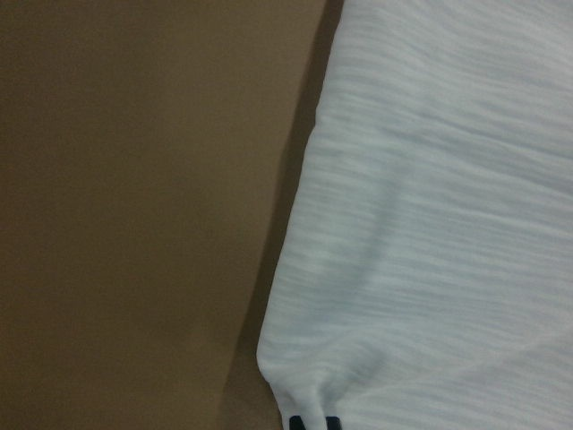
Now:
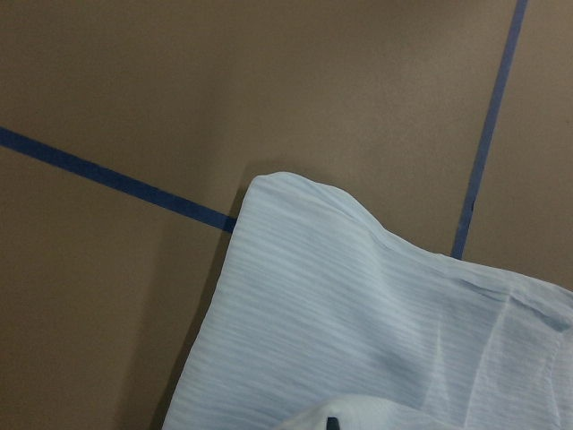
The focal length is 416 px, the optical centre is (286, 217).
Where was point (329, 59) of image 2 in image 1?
out of view
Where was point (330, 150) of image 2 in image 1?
out of view
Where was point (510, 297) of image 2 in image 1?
out of view
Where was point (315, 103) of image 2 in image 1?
out of view
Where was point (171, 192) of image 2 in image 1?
out of view
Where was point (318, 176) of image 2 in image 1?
out of view
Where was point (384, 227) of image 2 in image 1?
out of view
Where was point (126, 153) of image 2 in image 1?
out of view
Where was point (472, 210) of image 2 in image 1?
out of view
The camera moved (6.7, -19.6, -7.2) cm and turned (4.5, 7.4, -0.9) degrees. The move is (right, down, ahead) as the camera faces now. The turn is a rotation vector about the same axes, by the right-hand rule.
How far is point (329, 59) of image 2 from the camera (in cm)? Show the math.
Match in image 1: out of view, so can't triangulate
Estimated depth: about 29.7 cm
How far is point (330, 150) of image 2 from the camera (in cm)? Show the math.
Match in image 1: out of view, so can't triangulate
Estimated depth: about 29.2 cm
